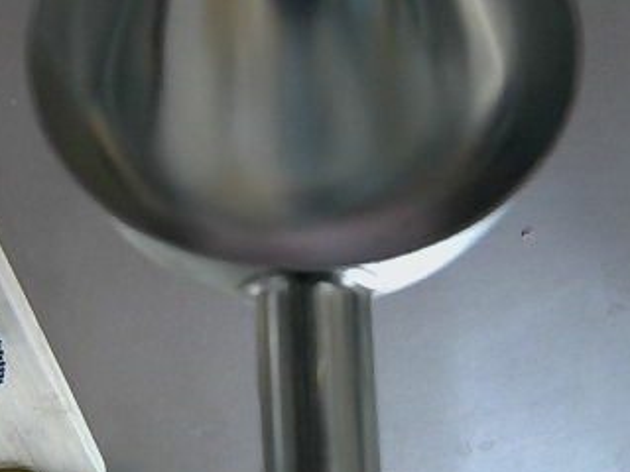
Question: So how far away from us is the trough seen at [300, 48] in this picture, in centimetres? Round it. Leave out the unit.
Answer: 12

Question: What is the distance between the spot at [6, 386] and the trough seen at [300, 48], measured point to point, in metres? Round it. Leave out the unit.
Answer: 0.42

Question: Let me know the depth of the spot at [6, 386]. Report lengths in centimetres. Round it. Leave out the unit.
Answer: 50

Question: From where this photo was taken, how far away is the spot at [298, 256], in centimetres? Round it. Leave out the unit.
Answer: 11

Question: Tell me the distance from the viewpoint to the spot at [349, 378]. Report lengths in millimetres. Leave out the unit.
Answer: 106

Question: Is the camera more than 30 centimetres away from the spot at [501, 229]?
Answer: Yep

